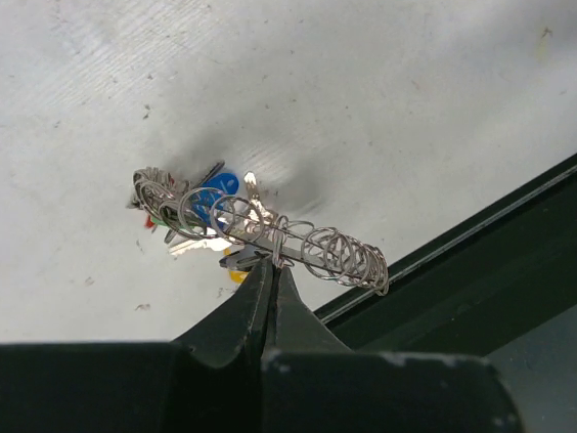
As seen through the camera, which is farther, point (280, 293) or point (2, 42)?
point (2, 42)

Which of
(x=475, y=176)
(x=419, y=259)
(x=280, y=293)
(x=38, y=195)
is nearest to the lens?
(x=280, y=293)

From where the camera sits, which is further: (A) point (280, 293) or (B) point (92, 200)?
(B) point (92, 200)

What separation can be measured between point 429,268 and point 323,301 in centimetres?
10.0

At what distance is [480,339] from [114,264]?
0.35 meters

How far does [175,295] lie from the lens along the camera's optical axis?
1.102ft

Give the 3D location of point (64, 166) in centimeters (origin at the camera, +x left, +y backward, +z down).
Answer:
(15.9, -28.4, -3.6)

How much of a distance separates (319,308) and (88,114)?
241 millimetres

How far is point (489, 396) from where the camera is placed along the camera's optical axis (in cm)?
3.1

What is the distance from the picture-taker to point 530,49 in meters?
0.30

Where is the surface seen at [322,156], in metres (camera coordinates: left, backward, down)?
(-0.026, -0.307, -0.046)

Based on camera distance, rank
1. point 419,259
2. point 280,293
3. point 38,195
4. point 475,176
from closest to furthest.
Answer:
point 280,293 → point 38,195 → point 475,176 → point 419,259

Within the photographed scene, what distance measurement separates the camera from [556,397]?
1.500 feet

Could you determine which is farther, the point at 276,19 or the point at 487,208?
the point at 487,208

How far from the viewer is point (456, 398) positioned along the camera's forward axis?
3.1 centimetres

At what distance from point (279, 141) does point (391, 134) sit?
0.281 feet

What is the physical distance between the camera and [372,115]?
0.30 m

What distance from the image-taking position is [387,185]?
1.064 ft

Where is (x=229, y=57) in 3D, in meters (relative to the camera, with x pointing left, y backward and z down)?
(0.040, -0.272, -0.107)

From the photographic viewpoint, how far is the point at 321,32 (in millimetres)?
274

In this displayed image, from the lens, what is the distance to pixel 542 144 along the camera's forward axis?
1.083 feet

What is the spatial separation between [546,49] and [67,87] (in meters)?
0.34

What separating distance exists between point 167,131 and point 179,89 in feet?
0.10
